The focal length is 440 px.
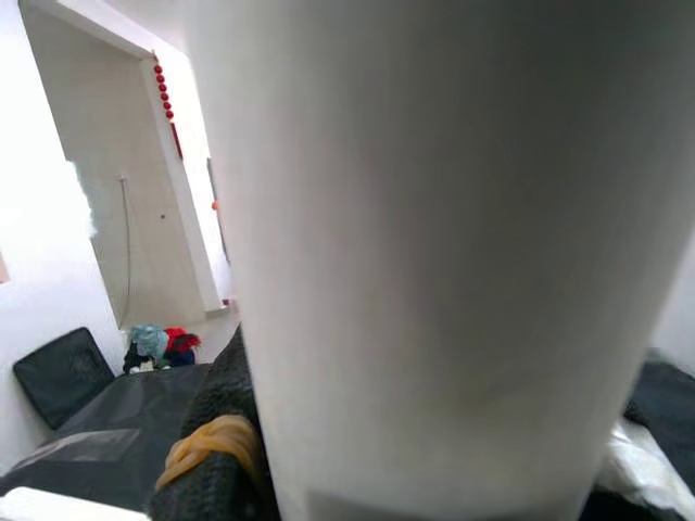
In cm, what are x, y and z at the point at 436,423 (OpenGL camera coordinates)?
(1.1, -2.1, -5.5)

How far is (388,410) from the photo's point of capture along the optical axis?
0.180 feet

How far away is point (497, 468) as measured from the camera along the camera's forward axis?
5.9 centimetres

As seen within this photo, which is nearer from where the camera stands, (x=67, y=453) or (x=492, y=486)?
(x=492, y=486)

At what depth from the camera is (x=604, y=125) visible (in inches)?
1.58

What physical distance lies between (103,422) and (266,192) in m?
0.707

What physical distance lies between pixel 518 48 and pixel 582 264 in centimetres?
2.3

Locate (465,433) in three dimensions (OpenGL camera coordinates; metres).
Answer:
(0.015, -0.023, -0.056)

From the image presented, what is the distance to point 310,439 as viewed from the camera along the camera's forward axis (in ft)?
0.200

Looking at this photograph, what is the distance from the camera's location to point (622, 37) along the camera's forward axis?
38 millimetres

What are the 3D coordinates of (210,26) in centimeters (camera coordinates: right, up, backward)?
(-1.5, 2.4, -4.6)

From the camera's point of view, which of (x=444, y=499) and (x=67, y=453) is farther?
(x=67, y=453)

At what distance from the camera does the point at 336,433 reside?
5.9 centimetres

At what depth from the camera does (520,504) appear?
63 millimetres

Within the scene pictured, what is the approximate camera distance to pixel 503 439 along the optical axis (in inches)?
2.22

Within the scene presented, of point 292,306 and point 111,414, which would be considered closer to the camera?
point 292,306

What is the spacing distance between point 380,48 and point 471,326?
0.030m

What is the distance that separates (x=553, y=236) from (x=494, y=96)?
0.050ft

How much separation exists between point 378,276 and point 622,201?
0.084 feet

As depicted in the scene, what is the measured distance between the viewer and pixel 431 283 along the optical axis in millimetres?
47

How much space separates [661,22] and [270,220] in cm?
4.1
